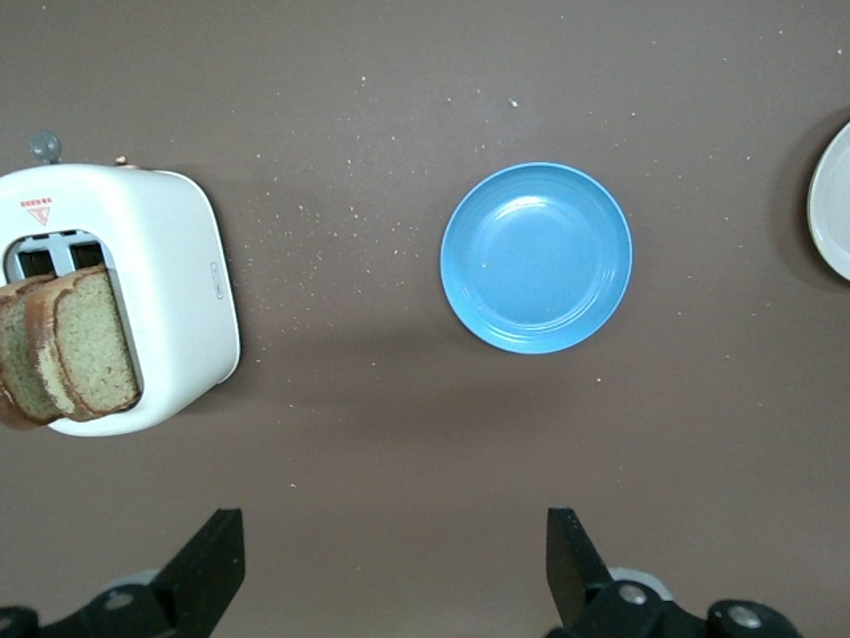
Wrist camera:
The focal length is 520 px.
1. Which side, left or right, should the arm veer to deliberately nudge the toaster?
left
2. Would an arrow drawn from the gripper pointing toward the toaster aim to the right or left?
left
